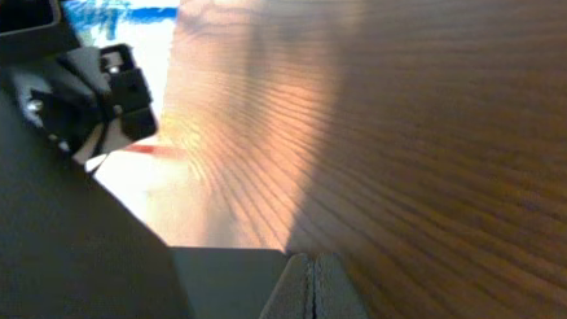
In this image, the depth of the point at (563, 153) is roughly 132mm.
The point at (430, 254) sits 182mm from the camera.
Along the camera's viewing axis, the point at (360, 279) is 226mm out.
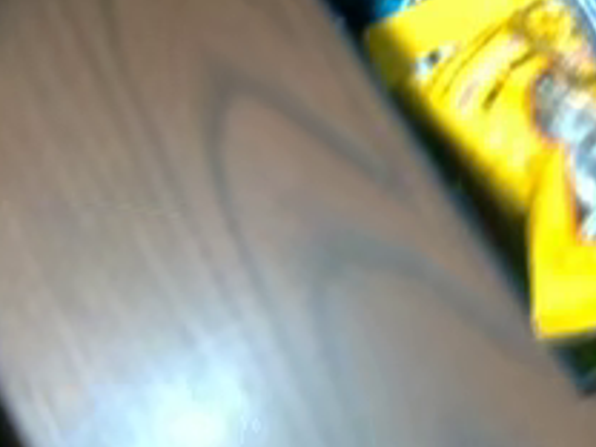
In this image, the depth of the point at (319, 130) is roughly 417mm.
The point at (227, 75) sits 435mm from the camera.
Along the camera's viewing axis, the point at (15, 164) is 459mm out.
